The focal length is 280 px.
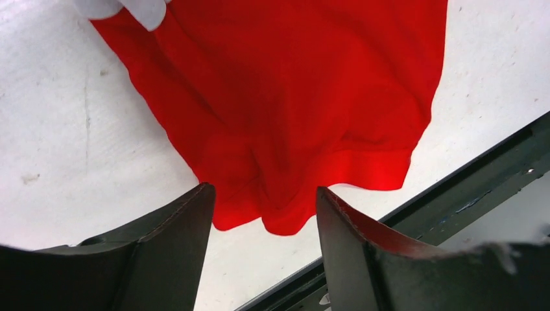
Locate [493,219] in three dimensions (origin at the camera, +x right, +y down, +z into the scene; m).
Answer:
(0.379, 0.105, 0.476)

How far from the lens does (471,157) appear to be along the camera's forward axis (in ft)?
1.06

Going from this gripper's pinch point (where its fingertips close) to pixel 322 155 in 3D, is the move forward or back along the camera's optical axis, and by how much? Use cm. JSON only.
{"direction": "forward", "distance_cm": 4.1}

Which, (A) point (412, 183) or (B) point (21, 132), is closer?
(B) point (21, 132)

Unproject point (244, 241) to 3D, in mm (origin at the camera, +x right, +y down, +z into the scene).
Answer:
(-26, 74, 250)

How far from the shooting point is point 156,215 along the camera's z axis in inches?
3.83

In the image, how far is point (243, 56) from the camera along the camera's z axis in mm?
141

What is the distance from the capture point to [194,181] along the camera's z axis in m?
0.19

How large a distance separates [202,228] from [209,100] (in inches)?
2.59

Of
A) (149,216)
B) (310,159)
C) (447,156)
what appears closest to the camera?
(149,216)

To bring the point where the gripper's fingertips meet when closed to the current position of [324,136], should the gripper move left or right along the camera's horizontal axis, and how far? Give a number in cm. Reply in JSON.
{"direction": "right", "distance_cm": 3.8}

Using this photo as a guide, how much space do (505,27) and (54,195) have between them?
34.6 cm

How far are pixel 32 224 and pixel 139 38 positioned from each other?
130 mm

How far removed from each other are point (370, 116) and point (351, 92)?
0.078 feet

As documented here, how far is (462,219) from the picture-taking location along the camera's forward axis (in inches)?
16.30

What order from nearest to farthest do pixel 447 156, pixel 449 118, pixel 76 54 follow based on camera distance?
pixel 76 54, pixel 449 118, pixel 447 156

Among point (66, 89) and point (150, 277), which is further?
point (66, 89)

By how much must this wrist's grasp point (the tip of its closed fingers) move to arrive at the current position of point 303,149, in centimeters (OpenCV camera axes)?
(2.4, -2.3, 2.9)

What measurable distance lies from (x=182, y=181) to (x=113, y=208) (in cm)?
4.6

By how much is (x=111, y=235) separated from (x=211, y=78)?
88 mm

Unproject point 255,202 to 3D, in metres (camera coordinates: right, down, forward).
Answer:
(-0.013, 0.031, 0.204)

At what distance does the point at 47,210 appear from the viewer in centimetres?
16.2

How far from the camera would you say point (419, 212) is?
35.5 cm

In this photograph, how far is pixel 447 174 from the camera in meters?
0.33

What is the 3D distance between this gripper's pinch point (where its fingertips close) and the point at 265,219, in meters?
0.05

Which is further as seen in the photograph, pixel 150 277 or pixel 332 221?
pixel 332 221

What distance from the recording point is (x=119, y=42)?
0.12 m
